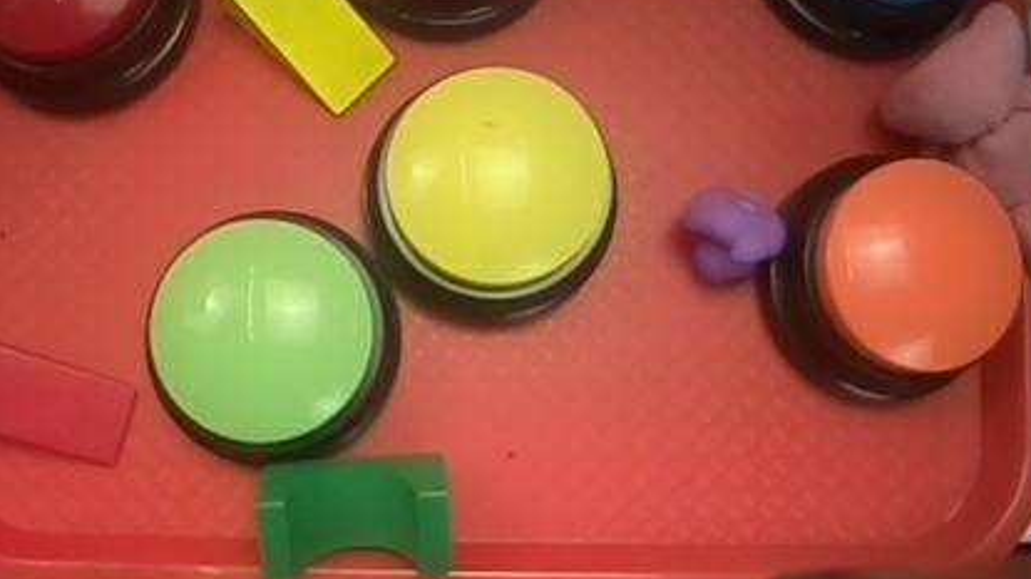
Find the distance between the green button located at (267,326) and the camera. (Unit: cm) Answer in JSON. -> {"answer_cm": 25.8}
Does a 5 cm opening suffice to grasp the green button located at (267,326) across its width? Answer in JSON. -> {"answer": false}
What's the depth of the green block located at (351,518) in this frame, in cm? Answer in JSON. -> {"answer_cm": 27.3}
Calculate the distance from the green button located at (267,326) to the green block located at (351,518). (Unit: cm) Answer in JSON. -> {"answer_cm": 6.9}
